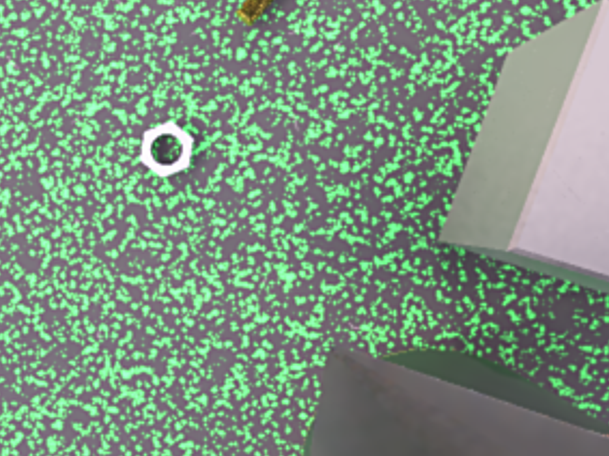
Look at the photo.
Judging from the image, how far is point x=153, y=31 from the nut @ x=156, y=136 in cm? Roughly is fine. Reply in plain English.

Point x=153, y=31 and the nut @ x=156, y=136 are 3 centimetres apart.

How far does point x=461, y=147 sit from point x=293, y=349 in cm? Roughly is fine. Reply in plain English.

The distance of point x=293, y=349 from point x=461, y=147 is about 7 centimetres.

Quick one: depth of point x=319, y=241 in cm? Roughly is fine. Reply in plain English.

The distance between the lens and point x=319, y=241 is 21 centimetres.

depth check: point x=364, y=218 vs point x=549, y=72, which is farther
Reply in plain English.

From the camera's viewpoint, the farther of point x=364, y=218 and point x=549, y=72 is point x=364, y=218.

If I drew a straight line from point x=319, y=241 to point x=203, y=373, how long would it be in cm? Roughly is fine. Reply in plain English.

Between point x=319, y=241 and point x=203, y=373, the distance is 5 centimetres.

